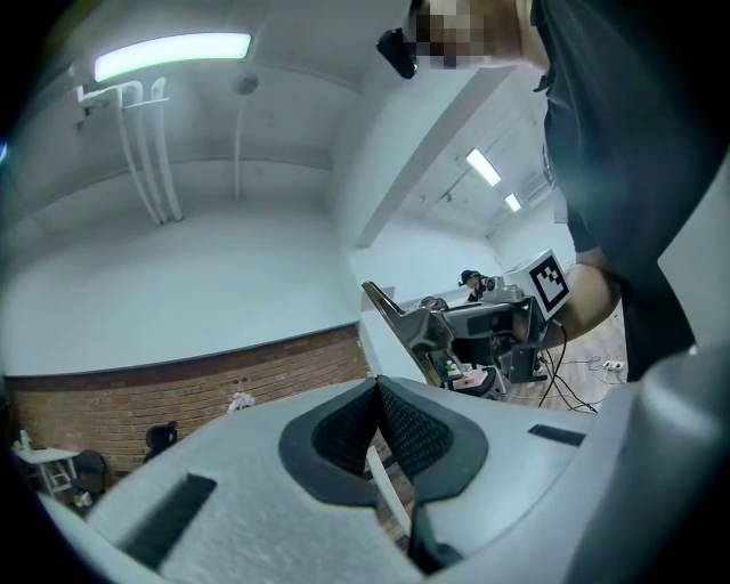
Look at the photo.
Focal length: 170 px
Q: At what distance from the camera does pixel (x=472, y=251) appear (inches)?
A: 146.9
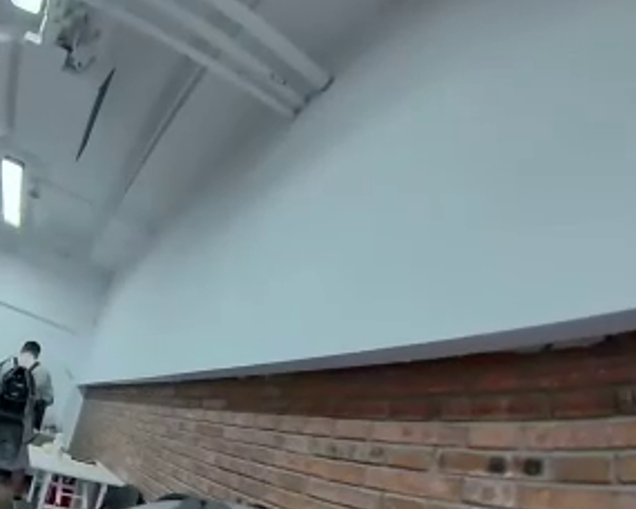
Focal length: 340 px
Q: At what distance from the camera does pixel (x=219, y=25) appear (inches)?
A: 60.8
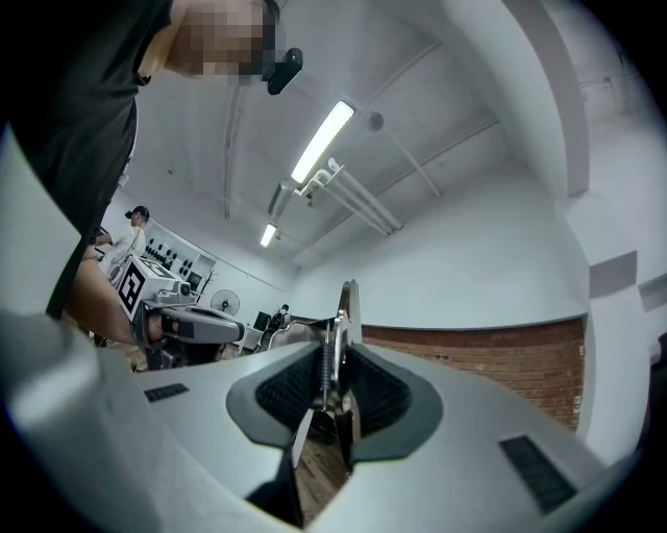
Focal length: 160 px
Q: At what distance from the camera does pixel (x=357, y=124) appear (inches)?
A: 57.1
